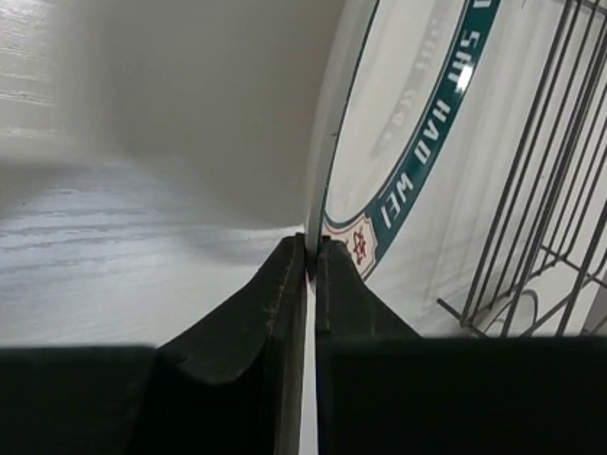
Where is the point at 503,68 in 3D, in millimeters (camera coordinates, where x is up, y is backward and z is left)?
(83, -287, -105)

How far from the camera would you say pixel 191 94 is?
0.153 metres

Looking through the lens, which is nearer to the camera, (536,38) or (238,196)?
(238,196)

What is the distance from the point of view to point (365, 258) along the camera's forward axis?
215 millimetres

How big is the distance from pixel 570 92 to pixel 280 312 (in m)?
0.353

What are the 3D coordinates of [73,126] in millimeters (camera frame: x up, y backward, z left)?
(23, -133, 53)

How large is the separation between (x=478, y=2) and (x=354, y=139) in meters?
0.074

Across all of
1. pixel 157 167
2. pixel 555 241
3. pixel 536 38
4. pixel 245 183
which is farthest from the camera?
pixel 555 241

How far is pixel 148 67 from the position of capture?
140 mm

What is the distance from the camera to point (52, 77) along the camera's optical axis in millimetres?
125

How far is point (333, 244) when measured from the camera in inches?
5.39

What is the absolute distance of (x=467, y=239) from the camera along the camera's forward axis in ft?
1.120

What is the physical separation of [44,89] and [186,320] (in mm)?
90

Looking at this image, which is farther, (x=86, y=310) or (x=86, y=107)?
(x=86, y=310)

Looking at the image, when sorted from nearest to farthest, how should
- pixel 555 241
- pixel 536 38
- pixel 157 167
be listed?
pixel 157 167, pixel 536 38, pixel 555 241

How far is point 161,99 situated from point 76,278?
51 millimetres

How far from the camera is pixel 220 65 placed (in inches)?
6.12

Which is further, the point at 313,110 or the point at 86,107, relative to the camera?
the point at 313,110

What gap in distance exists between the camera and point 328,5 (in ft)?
0.574

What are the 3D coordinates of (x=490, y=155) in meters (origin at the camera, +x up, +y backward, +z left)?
(0.041, -0.318, -0.107)

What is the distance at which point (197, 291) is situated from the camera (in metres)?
0.188

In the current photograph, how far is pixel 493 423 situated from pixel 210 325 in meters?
0.063

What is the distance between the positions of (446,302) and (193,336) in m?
0.294
